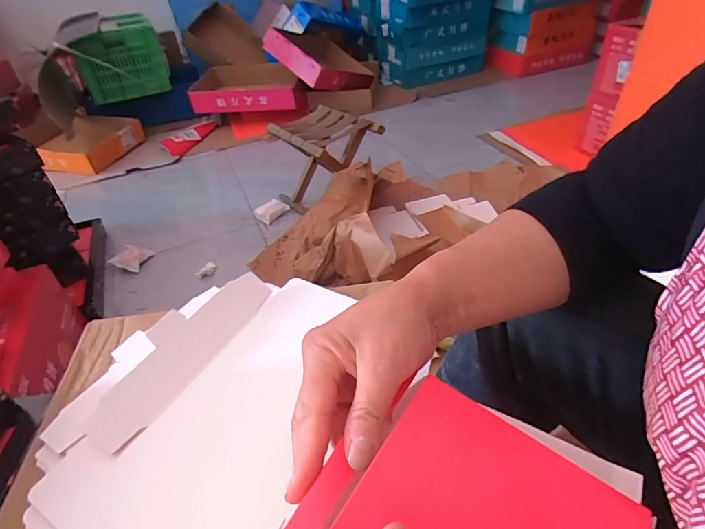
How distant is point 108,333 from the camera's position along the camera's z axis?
400 mm

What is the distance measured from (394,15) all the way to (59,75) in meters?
1.620

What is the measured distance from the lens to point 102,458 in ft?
0.964

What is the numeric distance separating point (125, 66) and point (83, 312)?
1.253 m

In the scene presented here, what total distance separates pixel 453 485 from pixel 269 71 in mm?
2098

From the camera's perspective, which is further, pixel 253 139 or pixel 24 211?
pixel 253 139

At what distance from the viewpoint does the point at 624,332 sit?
13.54 inches

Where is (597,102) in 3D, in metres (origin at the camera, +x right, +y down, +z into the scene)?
(0.805, -0.534, 1.385)

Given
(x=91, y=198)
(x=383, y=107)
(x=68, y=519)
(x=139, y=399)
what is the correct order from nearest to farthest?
1. (x=68, y=519)
2. (x=139, y=399)
3. (x=91, y=198)
4. (x=383, y=107)

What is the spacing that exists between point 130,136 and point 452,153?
136.8 cm

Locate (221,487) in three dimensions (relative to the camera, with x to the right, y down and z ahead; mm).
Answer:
(-87, 147, 278)

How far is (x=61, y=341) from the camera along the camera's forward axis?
851 millimetres

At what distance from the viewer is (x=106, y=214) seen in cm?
148.0

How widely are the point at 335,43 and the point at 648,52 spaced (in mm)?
1433

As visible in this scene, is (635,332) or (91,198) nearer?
(635,332)

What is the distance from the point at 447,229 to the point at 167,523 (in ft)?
2.634

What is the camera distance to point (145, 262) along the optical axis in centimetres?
120.4

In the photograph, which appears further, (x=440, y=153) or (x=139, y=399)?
(x=440, y=153)

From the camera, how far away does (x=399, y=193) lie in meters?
1.303

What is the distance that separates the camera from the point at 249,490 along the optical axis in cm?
27.4

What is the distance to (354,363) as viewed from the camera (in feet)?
0.795

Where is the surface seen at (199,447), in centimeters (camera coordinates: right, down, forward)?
(-10.9, 13.0, 30.0)

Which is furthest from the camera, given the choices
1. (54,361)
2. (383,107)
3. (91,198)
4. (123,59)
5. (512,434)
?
(383,107)
